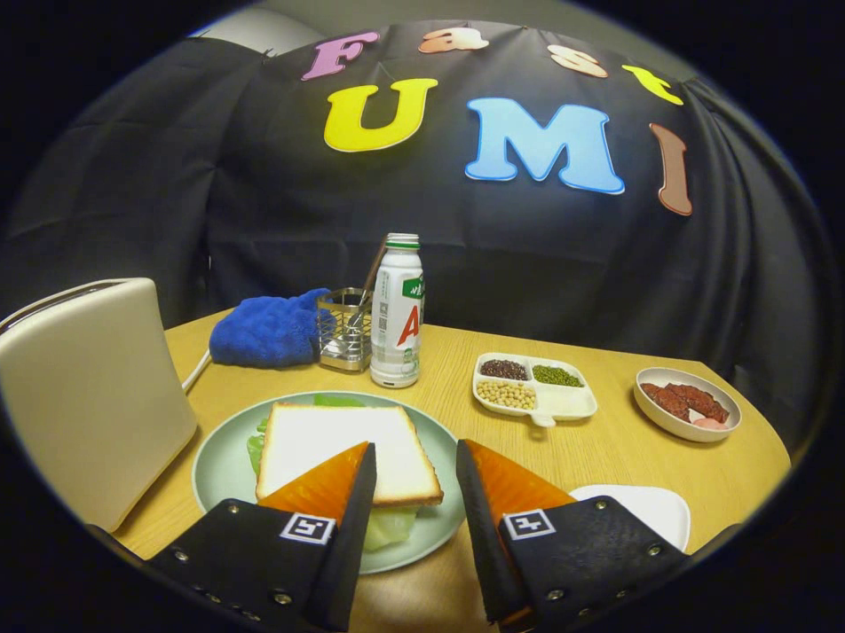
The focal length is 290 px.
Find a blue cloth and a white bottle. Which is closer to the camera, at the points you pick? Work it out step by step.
Blue cloth: at (264, 338), depth: about 35.9 cm
White bottle: at (398, 285), depth: about 31.0 cm
Depths: 31.0 < 35.9
Answer: white bottle
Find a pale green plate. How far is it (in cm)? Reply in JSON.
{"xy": [221, 466], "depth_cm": 15.6}
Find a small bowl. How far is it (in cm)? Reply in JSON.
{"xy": [655, 375], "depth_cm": 34.9}
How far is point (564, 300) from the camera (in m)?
0.567
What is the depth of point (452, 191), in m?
0.560
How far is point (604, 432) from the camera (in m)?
0.254
